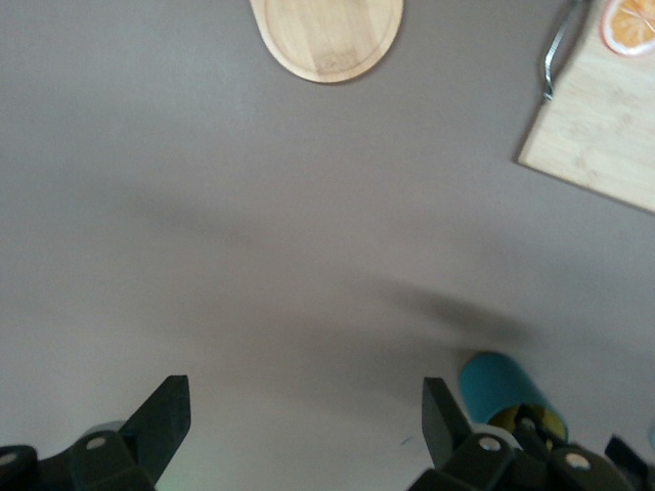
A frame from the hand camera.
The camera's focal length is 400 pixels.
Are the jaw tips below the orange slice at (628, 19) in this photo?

Yes.

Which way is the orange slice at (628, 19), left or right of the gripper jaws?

I'm going with right.

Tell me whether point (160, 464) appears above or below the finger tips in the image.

Point (160, 464) appears below the finger tips in the image.

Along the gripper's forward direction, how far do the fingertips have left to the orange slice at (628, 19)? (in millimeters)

Around 207mm forward.

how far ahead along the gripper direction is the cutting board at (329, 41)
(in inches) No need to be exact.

Approximately 9in.

